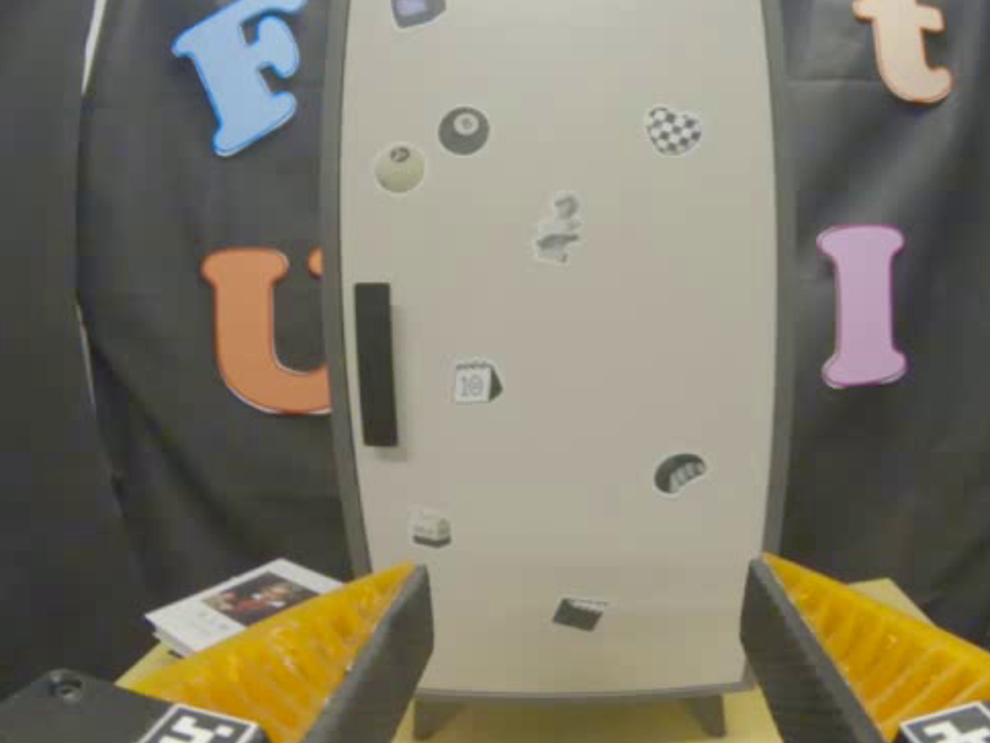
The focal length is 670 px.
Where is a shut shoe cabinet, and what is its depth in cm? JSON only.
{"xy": [565, 326], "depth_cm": 52.5}
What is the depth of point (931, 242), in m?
1.083
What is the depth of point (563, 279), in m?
0.519
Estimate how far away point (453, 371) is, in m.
0.529
